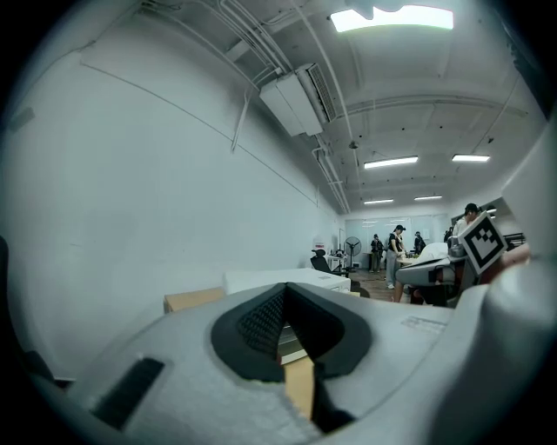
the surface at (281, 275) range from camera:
458 millimetres.
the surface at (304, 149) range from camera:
2783 millimetres.
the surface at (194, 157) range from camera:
877 millimetres.
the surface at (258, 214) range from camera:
1475 millimetres.
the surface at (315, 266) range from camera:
2053 millimetres.
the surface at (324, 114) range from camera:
1487 millimetres.
